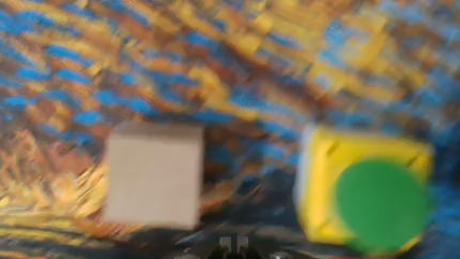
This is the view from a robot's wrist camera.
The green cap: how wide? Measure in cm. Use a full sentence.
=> The physical width of the green cap comes out to 5.2 cm.
